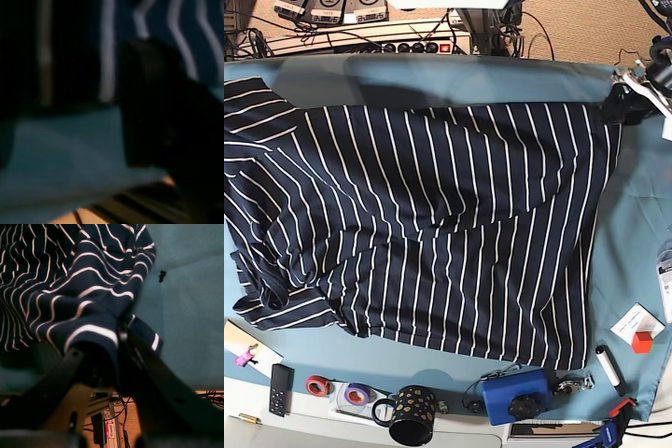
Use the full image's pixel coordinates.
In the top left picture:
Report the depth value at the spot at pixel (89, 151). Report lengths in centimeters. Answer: about 14.2 cm
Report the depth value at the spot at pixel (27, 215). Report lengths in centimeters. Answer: about 13.3 cm
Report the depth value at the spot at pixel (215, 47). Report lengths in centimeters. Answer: about 16.7 cm
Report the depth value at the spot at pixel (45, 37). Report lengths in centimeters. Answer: about 11.2 cm
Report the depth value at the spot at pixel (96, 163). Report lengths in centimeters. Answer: about 14.6 cm
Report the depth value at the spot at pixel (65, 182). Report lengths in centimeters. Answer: about 13.8 cm
